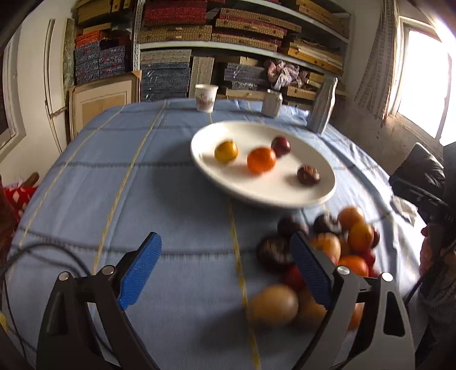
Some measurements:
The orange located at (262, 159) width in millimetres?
48 mm
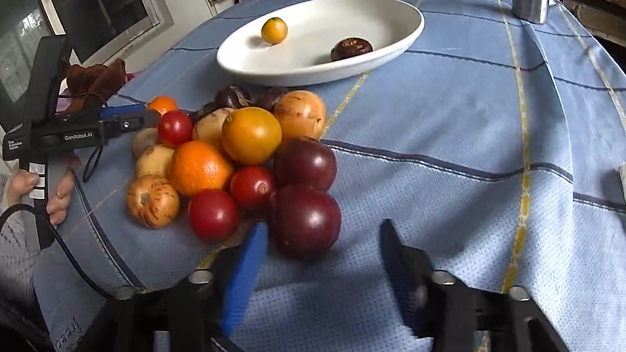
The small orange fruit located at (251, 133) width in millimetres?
38 mm
